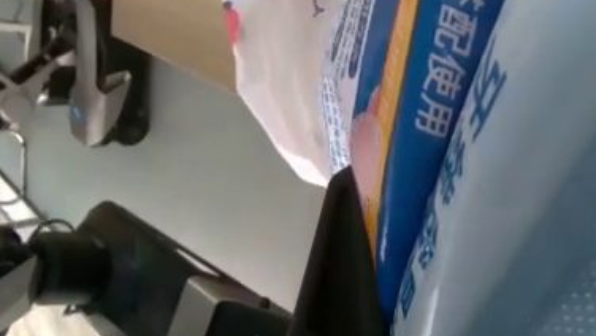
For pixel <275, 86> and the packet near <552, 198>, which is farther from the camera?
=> pixel <275, 86>
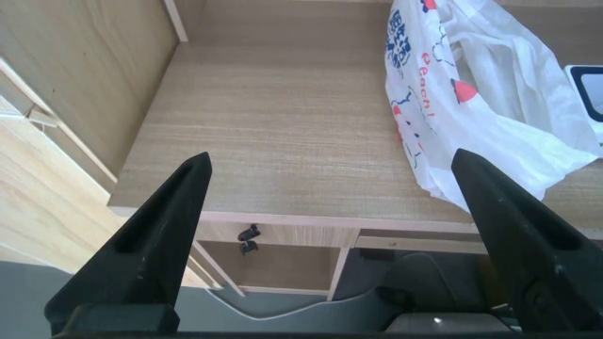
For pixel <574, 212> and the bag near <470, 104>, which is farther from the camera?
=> pixel <574, 212>
